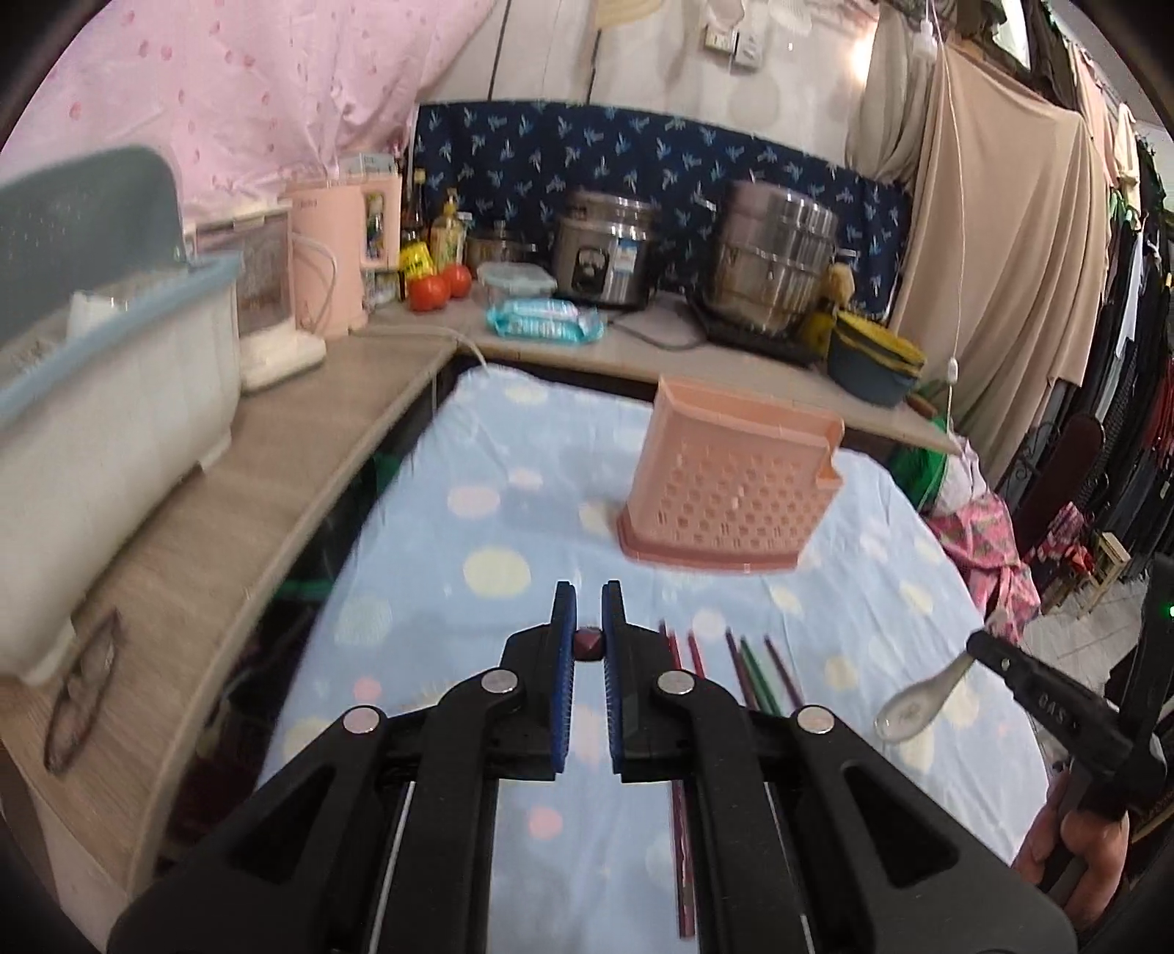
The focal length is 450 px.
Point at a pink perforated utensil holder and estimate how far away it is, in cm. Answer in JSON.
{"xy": [735, 481], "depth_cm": 34.1}
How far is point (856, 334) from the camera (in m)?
0.789
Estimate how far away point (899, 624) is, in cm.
35.9
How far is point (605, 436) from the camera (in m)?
0.543
